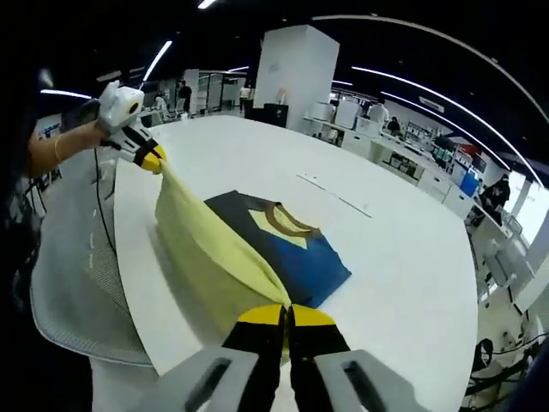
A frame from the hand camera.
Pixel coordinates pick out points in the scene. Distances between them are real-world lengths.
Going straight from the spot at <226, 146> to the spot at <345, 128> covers 197.0 cm.
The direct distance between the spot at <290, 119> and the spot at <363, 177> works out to 241.7 cm.
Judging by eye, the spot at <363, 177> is 70.9 cm from the camera.
